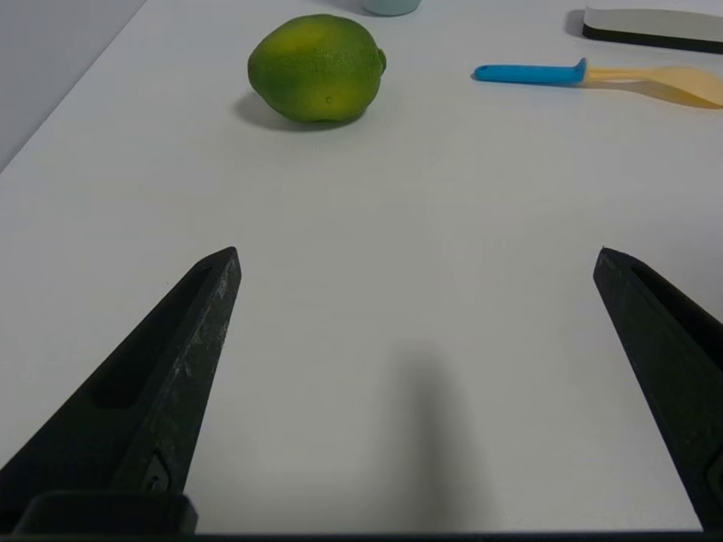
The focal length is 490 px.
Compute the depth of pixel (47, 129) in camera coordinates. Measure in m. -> around 0.356m
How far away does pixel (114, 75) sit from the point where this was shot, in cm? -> around 40.3cm
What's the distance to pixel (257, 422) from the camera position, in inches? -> around 8.0in
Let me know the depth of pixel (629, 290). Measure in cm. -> around 10.4cm
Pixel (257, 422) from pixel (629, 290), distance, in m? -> around 0.153m
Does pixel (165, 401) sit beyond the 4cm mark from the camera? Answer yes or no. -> yes
